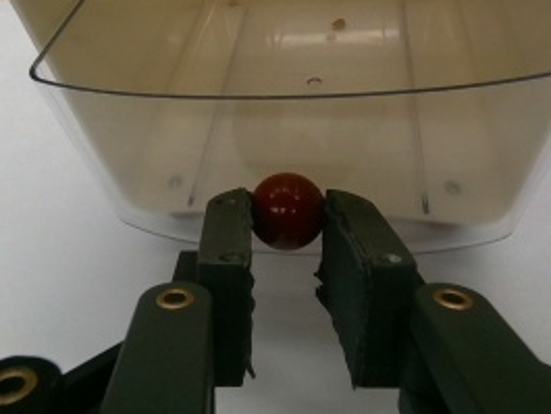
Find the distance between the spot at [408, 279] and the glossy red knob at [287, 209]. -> Somewhere around 1.3 in.
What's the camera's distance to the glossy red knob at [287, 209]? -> 3.9 in from the camera.
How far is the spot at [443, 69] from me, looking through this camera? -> 8.3 in.
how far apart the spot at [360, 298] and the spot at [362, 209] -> 0.9 in or so.
